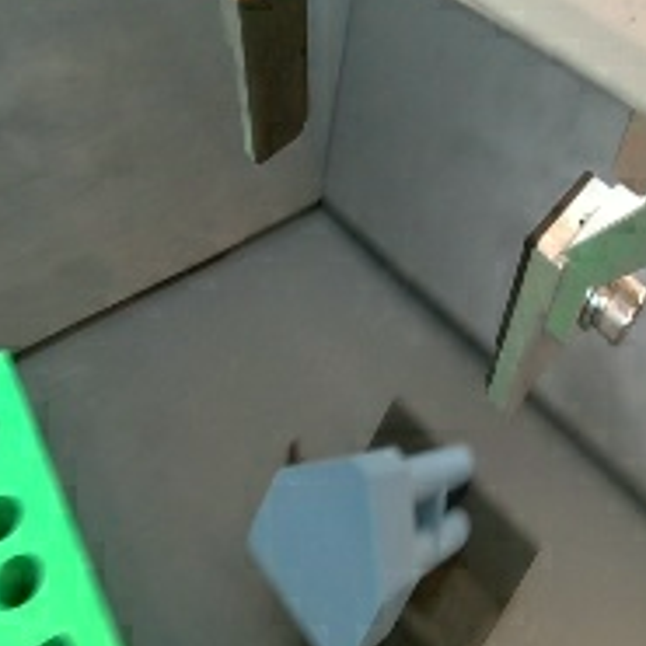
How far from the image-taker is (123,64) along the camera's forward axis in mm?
460

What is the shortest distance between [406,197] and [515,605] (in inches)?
11.66

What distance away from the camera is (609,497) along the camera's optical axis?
0.399 m

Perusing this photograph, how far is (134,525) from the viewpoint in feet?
1.128

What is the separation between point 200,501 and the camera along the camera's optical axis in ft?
1.178

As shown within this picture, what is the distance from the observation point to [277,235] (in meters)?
0.539

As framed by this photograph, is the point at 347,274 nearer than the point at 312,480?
No

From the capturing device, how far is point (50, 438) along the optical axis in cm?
37.4

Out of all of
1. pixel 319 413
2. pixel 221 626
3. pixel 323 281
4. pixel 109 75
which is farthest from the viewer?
pixel 323 281

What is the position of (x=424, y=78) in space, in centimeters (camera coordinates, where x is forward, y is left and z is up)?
(54.1, -10.0, 18.1)

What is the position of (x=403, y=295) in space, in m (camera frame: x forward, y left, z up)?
(0.511, -0.075, 0.019)

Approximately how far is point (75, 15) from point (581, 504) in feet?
1.573

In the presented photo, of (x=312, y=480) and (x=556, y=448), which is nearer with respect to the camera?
(x=312, y=480)

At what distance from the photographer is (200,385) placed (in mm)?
417

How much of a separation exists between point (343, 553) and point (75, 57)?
14.69 inches

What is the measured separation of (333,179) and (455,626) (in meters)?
0.357

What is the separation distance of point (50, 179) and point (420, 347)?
0.310 m

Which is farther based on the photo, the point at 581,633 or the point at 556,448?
the point at 556,448

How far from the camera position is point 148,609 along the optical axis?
12.35 inches

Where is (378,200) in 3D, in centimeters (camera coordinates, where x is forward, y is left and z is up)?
(53.9, -5.5, 9.0)

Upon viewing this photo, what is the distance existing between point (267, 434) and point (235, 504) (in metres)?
0.050

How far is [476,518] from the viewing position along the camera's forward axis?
13.47 inches

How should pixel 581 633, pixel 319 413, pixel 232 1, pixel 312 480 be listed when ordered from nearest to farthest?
pixel 232 1
pixel 312 480
pixel 581 633
pixel 319 413
